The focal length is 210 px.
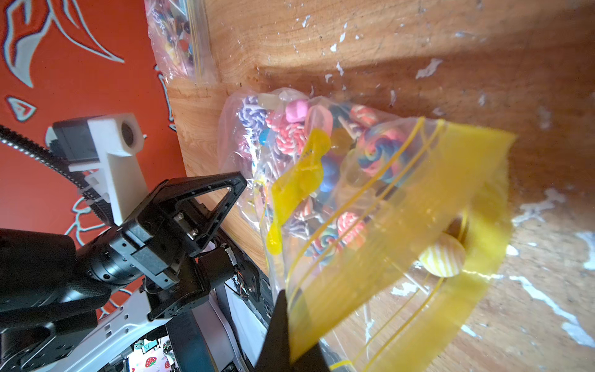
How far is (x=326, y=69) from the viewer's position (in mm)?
149

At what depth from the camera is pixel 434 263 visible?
10.4 cm

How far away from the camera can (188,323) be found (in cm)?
65.2

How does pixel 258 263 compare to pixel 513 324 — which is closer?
pixel 513 324

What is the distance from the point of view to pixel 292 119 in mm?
159

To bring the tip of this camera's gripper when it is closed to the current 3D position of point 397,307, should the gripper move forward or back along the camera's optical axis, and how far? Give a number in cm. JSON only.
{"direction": "forward", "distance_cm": 6.1}

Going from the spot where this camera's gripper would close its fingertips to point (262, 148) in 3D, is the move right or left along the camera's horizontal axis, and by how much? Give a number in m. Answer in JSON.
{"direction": "left", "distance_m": 0.026}

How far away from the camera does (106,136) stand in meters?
0.170

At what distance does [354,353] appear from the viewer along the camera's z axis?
0.212 metres

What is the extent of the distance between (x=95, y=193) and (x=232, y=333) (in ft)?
2.087

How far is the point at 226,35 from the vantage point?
0.790 ft

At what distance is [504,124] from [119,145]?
24.6cm

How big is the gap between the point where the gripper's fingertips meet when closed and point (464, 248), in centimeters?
9.0

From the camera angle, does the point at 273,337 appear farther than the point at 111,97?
No

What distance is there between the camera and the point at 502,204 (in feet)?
0.313

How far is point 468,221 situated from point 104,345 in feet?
1.592

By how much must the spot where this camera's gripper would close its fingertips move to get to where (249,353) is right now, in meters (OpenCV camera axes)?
(-0.119, 0.406, 0.495)

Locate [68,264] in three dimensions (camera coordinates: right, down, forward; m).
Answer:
(-0.221, 0.078, 0.207)

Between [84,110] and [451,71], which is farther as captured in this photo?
[84,110]

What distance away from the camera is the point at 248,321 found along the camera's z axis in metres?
0.496

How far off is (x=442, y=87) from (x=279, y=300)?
11.9 centimetres

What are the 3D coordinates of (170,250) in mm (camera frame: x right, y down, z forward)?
(-118, 63, 205)

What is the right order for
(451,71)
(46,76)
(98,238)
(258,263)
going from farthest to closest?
(46,76) > (258,263) > (98,238) > (451,71)

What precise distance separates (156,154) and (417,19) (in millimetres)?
651

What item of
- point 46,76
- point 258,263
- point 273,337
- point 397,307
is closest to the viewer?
point 273,337

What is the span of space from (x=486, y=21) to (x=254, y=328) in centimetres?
56.2

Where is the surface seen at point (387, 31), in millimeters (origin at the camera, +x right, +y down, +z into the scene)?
(53, -76, 114)
